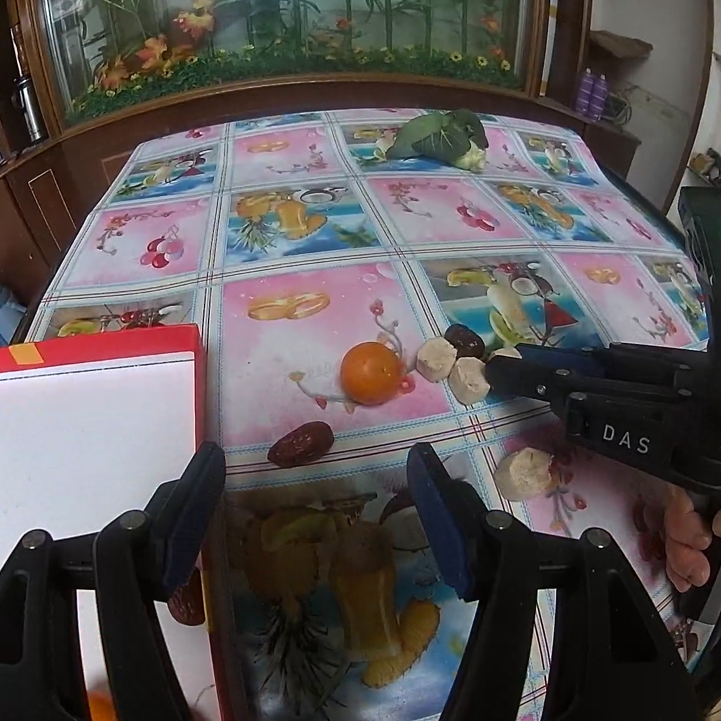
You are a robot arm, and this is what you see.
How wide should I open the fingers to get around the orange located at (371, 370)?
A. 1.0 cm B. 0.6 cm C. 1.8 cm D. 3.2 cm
D. 3.2 cm
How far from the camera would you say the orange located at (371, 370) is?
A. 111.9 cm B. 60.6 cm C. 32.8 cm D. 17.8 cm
D. 17.8 cm
